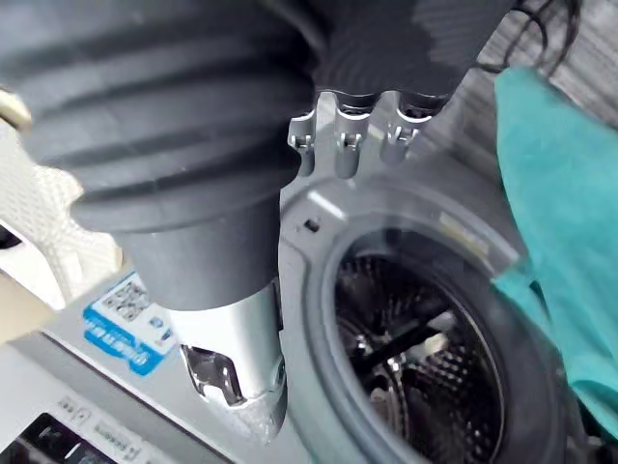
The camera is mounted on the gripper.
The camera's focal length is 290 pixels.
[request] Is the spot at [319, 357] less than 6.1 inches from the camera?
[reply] No
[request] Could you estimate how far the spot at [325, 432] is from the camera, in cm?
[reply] Approx. 22.8 centimeters
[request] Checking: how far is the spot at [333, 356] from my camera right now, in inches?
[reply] Approx. 10.4 inches
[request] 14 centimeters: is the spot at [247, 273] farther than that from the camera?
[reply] No
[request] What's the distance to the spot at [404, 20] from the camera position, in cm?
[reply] Approx. 6.1 centimeters
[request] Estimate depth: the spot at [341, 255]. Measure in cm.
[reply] Approx. 34.0 centimeters
